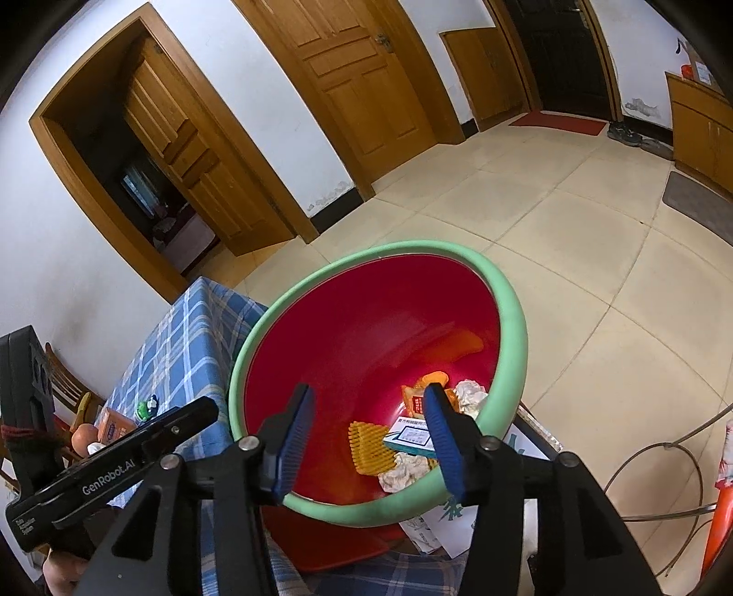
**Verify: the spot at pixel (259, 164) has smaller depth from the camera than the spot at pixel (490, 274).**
no

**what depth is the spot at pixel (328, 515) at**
13.1 cm

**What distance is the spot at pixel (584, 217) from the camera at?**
81.3 cm

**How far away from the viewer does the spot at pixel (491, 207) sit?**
110.0 cm

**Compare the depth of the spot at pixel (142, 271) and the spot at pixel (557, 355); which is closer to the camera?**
the spot at pixel (557, 355)

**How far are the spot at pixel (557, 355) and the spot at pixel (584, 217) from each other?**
65.3 cm

